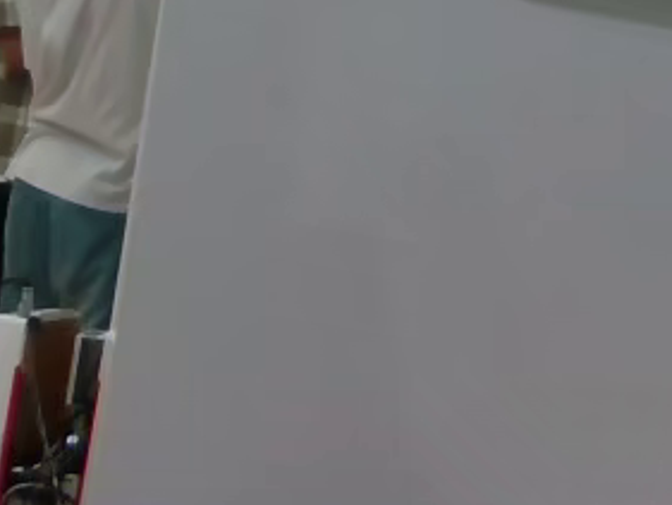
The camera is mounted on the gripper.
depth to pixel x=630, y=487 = 78.2 centimetres
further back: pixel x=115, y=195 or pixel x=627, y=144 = Pixel x=115, y=195
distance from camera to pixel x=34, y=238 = 211.5 centimetres
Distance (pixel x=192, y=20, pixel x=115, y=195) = 132.1 centimetres
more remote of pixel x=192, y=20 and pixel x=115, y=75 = Pixel x=115, y=75
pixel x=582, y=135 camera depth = 77.3 centimetres
